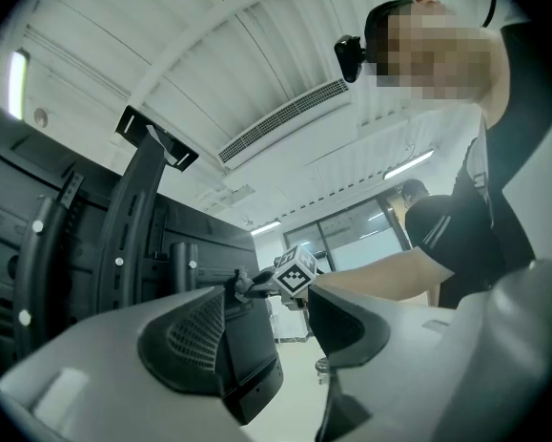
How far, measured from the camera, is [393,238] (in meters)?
2.918

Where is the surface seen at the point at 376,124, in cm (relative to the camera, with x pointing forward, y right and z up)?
(158.4, 142.3, 133.5)

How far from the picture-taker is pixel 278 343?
112.17 inches

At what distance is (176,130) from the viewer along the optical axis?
3.827 feet

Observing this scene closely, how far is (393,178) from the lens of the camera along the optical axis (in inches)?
112.11

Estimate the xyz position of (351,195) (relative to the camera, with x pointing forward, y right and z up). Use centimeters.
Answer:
(324.6, 181.0, 61.0)

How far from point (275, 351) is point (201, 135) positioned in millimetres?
1890

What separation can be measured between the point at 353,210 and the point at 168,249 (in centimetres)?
398.0

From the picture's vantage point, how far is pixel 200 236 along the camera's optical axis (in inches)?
16.94

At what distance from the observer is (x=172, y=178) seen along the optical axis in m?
1.683

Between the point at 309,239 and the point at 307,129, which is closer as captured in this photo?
the point at 307,129

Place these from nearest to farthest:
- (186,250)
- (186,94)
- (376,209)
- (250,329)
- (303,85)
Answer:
(186,250) → (250,329) → (186,94) → (303,85) → (376,209)

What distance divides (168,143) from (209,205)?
2.447 metres

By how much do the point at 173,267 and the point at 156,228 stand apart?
0.469ft

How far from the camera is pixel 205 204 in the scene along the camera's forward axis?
2488mm

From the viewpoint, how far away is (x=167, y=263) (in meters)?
0.224

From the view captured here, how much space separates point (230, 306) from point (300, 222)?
367.4 cm

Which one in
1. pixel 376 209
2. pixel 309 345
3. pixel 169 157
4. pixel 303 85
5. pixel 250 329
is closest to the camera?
pixel 169 157

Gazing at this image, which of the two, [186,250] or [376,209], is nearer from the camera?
[186,250]

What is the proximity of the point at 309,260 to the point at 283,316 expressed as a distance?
11.747ft

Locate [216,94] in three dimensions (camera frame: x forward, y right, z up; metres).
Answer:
(0.999, -0.525, 1.156)

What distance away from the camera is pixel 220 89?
96.4cm
